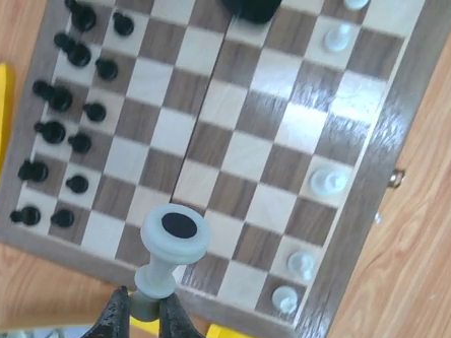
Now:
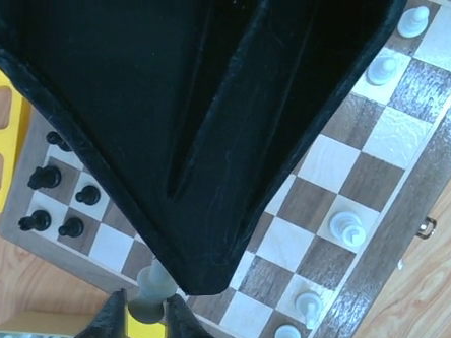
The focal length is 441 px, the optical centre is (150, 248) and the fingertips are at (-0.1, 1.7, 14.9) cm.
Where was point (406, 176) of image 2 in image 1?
[371, 132]
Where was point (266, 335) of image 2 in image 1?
[264, 300]
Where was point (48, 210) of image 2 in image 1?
[37, 206]
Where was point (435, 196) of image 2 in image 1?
[398, 150]
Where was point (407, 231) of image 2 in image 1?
[380, 182]
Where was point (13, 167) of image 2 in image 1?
out of view
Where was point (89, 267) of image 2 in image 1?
[82, 257]
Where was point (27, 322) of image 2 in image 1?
[22, 323]
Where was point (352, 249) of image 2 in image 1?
[334, 201]
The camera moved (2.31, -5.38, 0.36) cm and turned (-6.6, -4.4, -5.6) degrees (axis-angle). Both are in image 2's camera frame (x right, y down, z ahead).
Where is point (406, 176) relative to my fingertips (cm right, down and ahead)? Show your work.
In image 1: (371, 132)
Lens distortion: small
With the camera's turn undone = (371, 132) rotated by (6.6, 4.4, 5.6) degrees = (438, 95)
Parallax in y = 95 - 176 = -81 px
Pixels from centre = 95 - 248 = -153 px
Depth = (focal length * move down - pixels from centre * move ahead) / parallax = (441 * (-5.38) - (-153) * 0.36) / (-81) = (-2372.58 - (-55.08)) / (-81) = -2317.5 / (-81) = 28.6 cm
Right of the camera ≈ 16.9 cm
Down from the camera ≈ -4.7 cm
From the fingertips = (right, down, depth) - fingertips = (16.9, -4.7, 28.6) - (-0.1, 1.7, 14.9) = (17.0, -6.4, 13.7) cm
Would the fingertips close on that exact spot? no
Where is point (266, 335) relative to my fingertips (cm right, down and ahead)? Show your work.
In image 1: (264, 300)
Lens distortion: small
With the camera's turn undone = (264, 300) rotated by (6.6, 4.4, 5.6) degrees = (297, 262)
Parallax in y = 262 - 335 = -73 px
Pixels from centre = 262 - 248 = 14 px
Depth = (focal length * move down - pixels from centre * move ahead) / parallax = (441 * (-5.38) - 14 * 0.36) / (-73) = (-2372.58 - 5.04) / (-73) = -2377.62 / (-73) = 32.6 cm
Right of the camera = (x - centre x) * depth / focal length = (266 - 150) * 32.6 / 441 = 8.6 cm
Down from the camera = (y - centre y) * depth / focal length = (335 - 248) * 32.6 / 441 = 6.4 cm
From the fingertips = (right, down, depth) - fingertips = (8.6, 6.4, 32.6) - (-0.1, 1.7, 14.9) = (8.7, 4.7, 17.7) cm
Would the fingertips close on that exact spot? no
